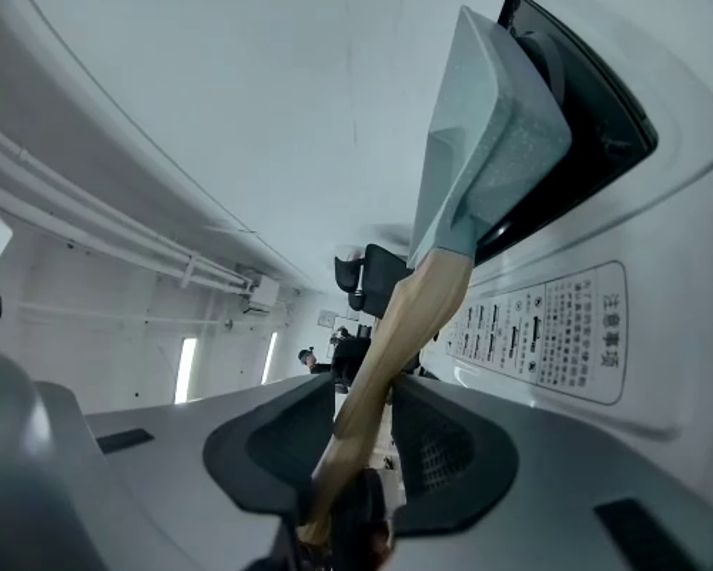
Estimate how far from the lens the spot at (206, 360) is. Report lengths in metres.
It's about 3.495 m away.
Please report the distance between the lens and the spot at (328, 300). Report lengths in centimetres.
It's 540.4 cm away.
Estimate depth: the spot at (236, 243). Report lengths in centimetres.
That's 253.0 cm.
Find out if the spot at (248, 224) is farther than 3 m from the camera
No
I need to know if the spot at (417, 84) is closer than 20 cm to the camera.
No
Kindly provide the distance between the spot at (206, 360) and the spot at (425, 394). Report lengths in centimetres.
roughly 465.7 cm
